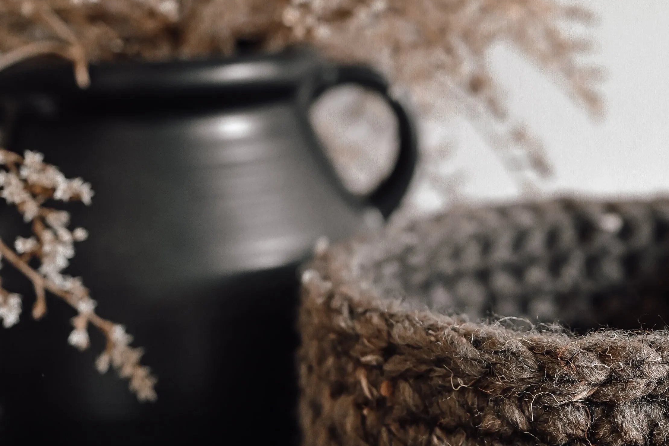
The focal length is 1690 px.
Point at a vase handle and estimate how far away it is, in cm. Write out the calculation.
Location: (402, 120)
Edges: (347, 64), (399, 202)
Span in pixels = sqrt((399 - 347)^2 + (202 - 64)^2) = 147 px
Real span: about 5.4 cm
Distance = focal length * real span / span in pixels = 1690 * 5.4 / 147 = 62.1 cm
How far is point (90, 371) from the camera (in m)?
0.532
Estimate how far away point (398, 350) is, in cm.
43.9
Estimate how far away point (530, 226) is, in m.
0.611
